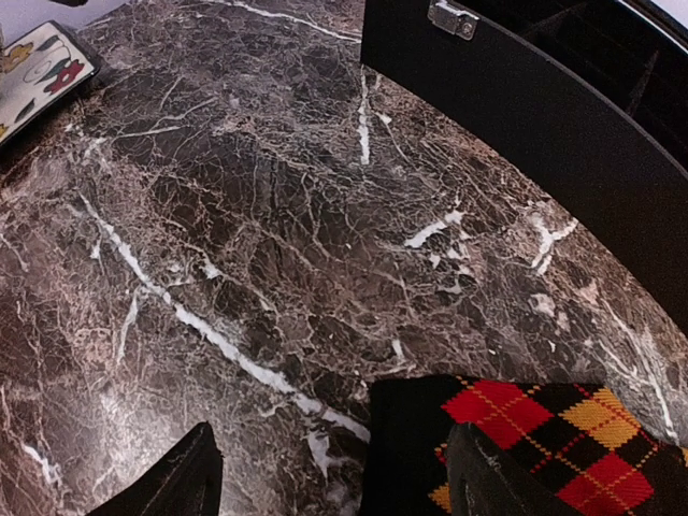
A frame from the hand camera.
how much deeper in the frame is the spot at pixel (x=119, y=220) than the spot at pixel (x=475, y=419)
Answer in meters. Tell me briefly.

The spot at pixel (x=119, y=220) is farther by 0.043 m.

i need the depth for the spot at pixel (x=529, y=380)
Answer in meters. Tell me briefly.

Depth: 0.152 m.

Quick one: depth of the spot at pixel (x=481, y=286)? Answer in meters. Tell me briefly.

Approximately 0.172 m.

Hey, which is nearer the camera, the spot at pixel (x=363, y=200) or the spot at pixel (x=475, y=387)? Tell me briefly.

That would be the spot at pixel (x=475, y=387).

